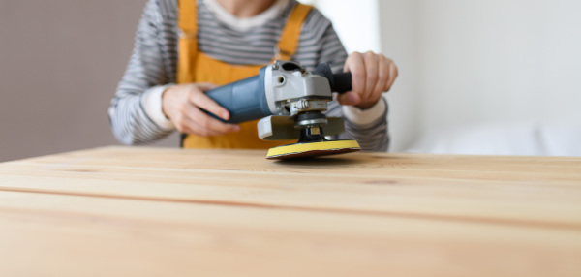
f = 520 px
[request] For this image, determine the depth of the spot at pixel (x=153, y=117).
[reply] 98.4 centimetres
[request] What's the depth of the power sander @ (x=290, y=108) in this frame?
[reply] 70.0 centimetres
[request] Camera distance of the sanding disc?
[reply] 64.8 centimetres
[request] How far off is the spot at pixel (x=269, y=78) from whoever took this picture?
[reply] 71.1 centimetres
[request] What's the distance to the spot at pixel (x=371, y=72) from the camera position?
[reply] 80.5 centimetres
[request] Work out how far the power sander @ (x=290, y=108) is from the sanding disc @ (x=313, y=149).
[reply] 8.0 centimetres
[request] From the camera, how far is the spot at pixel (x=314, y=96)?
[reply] 67.2 centimetres
